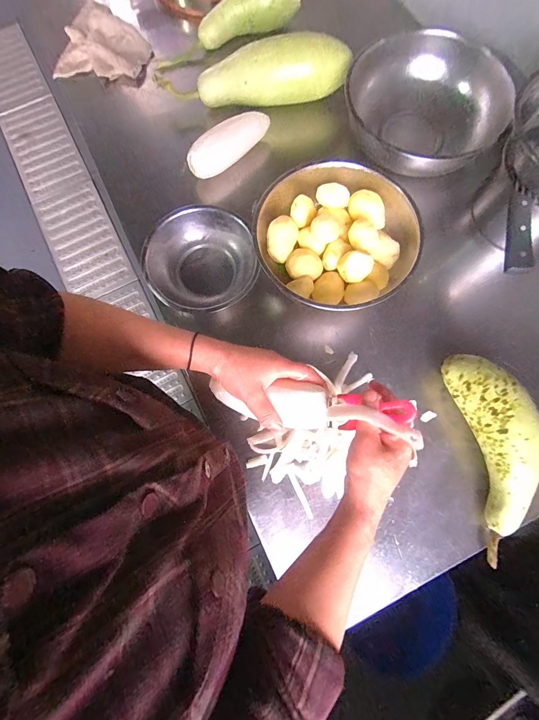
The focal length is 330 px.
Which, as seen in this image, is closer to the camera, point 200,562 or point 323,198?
point 200,562

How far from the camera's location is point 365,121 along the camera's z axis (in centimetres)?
67.8

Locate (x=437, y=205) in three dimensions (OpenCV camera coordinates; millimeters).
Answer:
(339, -311, 672)

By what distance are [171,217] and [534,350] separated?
2.365 feet

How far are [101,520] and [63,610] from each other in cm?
3.9

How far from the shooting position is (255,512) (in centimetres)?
48.9

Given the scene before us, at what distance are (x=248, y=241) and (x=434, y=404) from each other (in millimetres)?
404

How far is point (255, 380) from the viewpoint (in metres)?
0.37

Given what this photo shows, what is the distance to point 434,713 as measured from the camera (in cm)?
87.4

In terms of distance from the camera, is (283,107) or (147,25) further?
(147,25)

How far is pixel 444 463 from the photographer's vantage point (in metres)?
0.51

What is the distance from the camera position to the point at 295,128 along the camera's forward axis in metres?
0.70

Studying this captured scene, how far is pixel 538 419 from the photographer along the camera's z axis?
433mm

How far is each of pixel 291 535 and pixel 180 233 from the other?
506mm

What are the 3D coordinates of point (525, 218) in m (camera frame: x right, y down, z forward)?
(0.361, -0.200, 0.471)

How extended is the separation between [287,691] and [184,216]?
59.5cm

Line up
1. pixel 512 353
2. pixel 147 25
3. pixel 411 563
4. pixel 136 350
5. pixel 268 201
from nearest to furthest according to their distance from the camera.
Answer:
pixel 136 350 → pixel 411 563 → pixel 268 201 → pixel 512 353 → pixel 147 25

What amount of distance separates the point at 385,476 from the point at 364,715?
1.10 meters

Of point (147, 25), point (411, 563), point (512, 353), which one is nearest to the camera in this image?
point (411, 563)

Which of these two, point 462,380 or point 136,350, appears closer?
point 136,350

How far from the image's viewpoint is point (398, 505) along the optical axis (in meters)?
0.48

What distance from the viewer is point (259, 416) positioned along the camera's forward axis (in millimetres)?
375

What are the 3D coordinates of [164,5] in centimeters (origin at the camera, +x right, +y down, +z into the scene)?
(-26.3, -89.1, 83.9)
